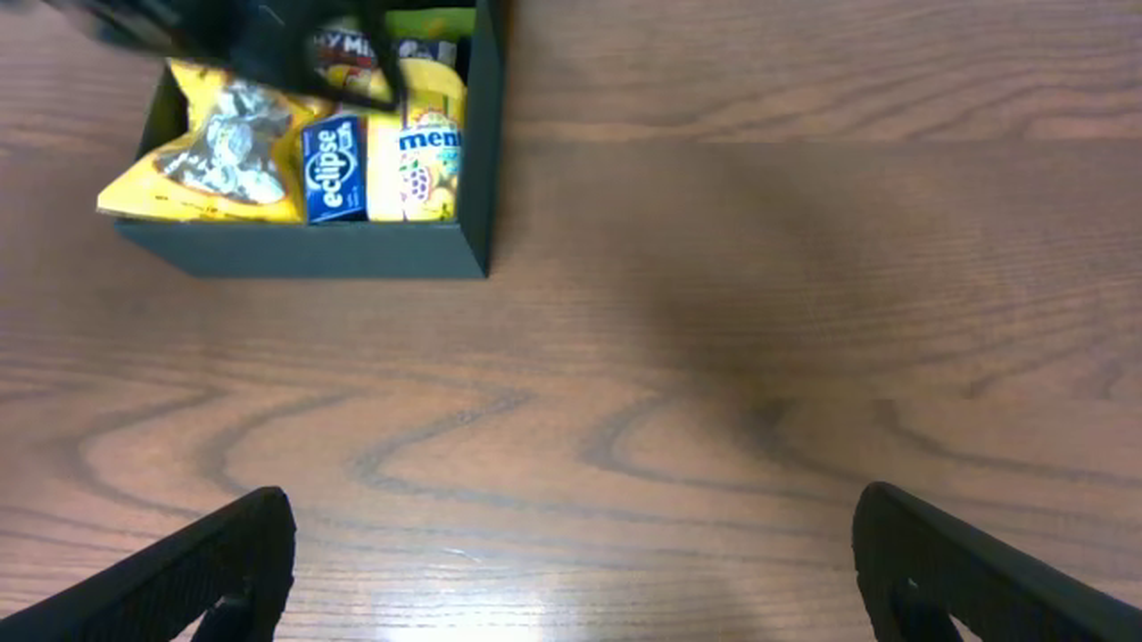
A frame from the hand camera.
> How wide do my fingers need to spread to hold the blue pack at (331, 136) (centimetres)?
3.6 centimeters.
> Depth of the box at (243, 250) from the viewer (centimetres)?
34.7 centimeters.
